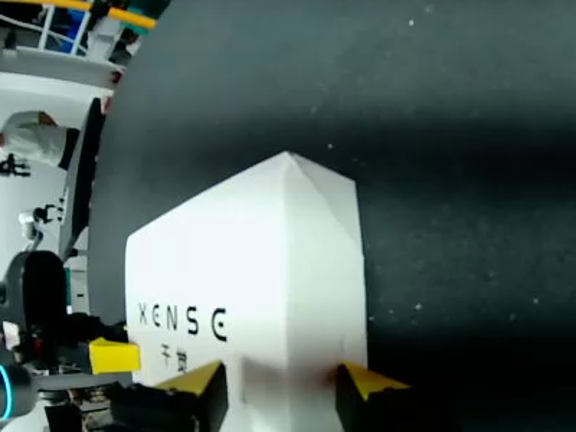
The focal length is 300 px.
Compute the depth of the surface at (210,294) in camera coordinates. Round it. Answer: 12 centimeters
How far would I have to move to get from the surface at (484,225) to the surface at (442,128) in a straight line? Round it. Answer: 4 centimeters
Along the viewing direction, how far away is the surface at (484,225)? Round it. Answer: 9 centimeters
